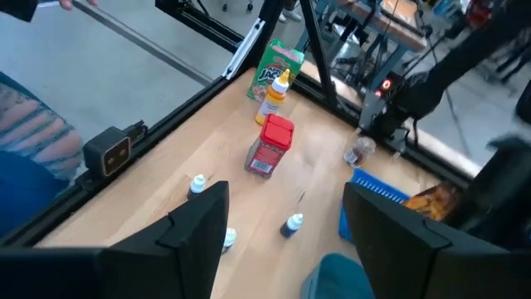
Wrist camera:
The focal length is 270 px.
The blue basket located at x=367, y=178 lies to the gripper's right.
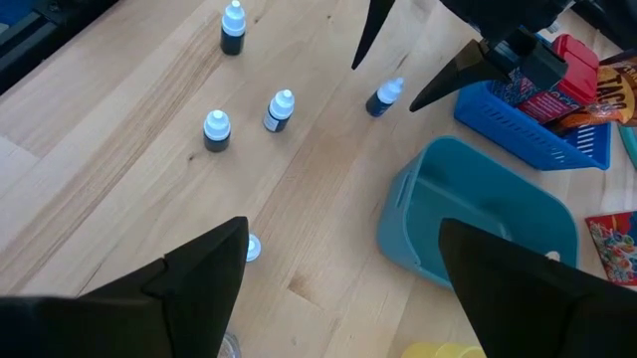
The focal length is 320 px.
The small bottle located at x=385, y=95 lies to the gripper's right.
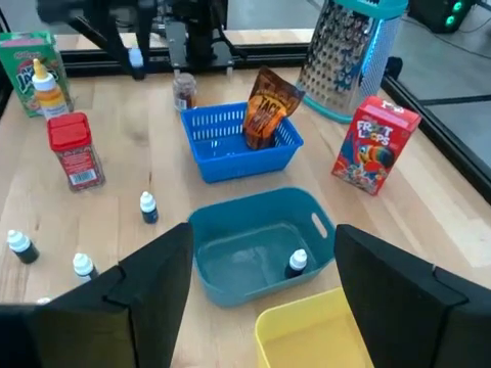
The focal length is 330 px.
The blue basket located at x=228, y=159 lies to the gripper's left.
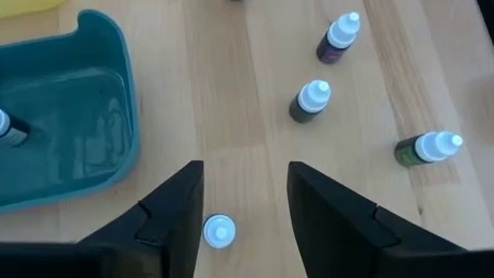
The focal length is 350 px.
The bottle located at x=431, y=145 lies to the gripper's right.
